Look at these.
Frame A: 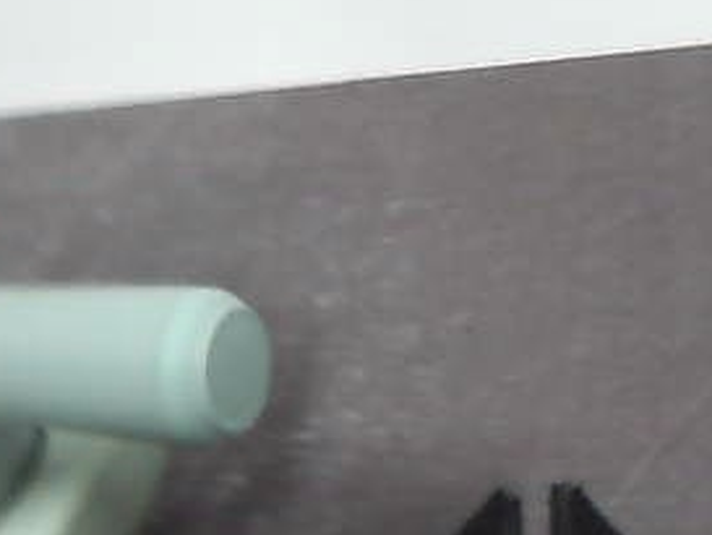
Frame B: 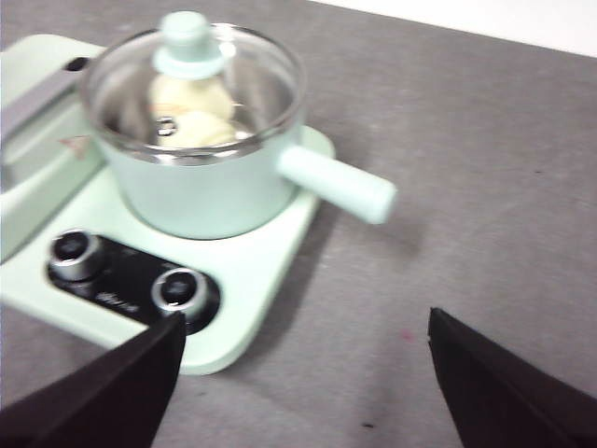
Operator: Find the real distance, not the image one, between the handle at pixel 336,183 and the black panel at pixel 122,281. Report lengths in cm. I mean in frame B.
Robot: roughly 16.6cm
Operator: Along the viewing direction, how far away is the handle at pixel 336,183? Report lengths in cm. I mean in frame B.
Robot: roughly 28.2cm
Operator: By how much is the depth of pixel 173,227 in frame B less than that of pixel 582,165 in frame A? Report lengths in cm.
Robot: 24.8cm
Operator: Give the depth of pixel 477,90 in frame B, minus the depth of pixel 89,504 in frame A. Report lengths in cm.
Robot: 25.3cm
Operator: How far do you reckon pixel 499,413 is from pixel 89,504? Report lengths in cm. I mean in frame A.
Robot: roughly 14.3cm
